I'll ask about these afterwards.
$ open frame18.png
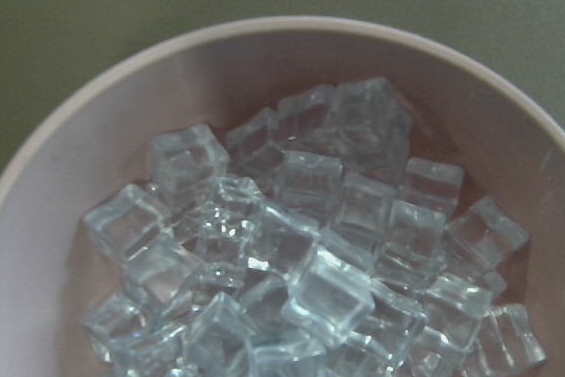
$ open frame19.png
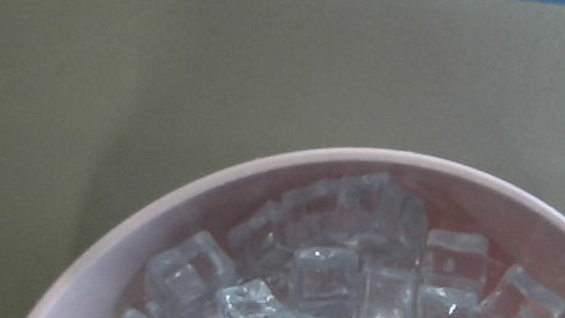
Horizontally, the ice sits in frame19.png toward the right.
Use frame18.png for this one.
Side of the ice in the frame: left.
